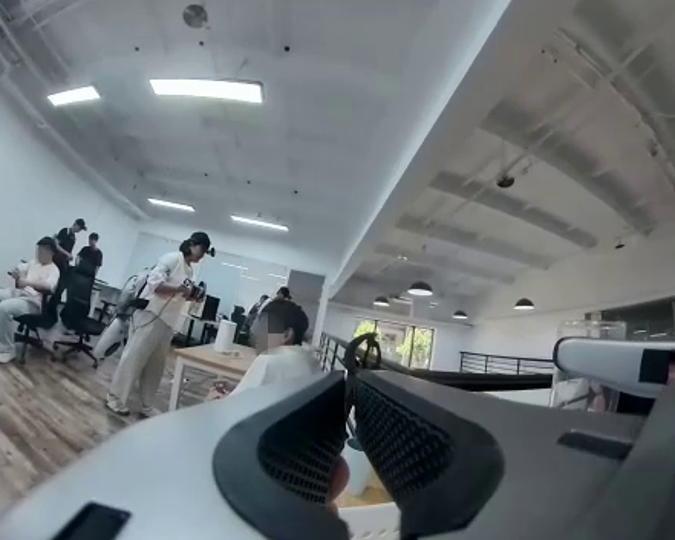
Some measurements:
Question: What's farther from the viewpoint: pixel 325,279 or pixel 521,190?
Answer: pixel 325,279

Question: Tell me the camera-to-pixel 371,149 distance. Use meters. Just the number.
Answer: 3.06

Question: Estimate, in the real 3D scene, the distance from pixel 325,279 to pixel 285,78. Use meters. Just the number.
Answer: 4.18

